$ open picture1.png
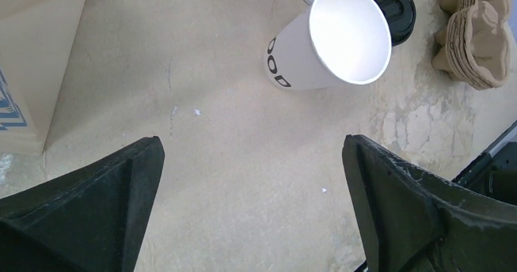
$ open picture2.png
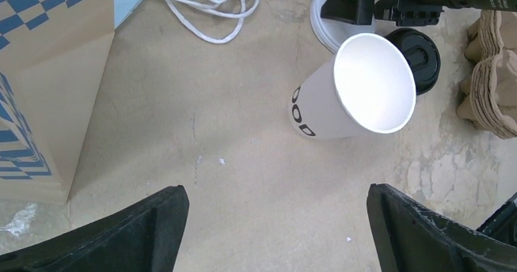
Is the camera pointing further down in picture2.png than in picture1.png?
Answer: no
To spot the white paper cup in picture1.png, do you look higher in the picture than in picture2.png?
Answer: yes
